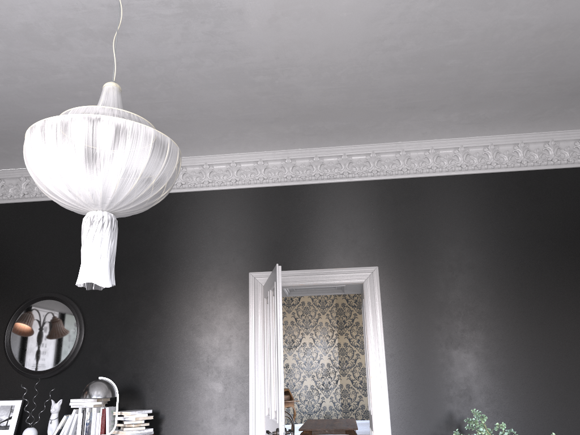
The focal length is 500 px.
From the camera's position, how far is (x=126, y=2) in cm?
345

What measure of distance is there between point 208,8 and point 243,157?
7.80ft

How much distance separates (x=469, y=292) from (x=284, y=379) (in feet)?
28.2

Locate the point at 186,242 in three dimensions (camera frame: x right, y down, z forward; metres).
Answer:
(-1.17, 0.17, 5.66)

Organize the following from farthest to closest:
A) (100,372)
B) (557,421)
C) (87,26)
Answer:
(100,372) > (557,421) > (87,26)

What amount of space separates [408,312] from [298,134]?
2.20 metres

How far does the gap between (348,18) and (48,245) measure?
4.25 m

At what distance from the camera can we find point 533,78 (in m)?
4.47

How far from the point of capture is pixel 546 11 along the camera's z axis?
364 cm

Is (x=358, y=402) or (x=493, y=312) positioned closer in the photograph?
(x=493, y=312)

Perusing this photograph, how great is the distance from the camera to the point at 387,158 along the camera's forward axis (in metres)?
5.62

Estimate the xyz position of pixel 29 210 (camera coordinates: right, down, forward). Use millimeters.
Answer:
(-3101, -197, 5983)

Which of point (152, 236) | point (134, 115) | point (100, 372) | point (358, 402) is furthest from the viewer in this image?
point (358, 402)

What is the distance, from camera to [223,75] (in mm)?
4299

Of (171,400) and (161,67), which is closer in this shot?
(161,67)

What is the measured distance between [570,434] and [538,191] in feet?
7.98

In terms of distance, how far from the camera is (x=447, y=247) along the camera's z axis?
5.34 metres

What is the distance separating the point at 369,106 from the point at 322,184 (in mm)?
1157

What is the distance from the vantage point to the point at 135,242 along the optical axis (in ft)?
18.8

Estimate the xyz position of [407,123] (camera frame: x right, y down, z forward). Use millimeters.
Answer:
(1217, -1075, 5201)

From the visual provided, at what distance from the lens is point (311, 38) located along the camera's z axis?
3.86m

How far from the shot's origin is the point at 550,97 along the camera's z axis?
477 centimetres

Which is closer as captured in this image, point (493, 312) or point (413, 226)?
point (493, 312)
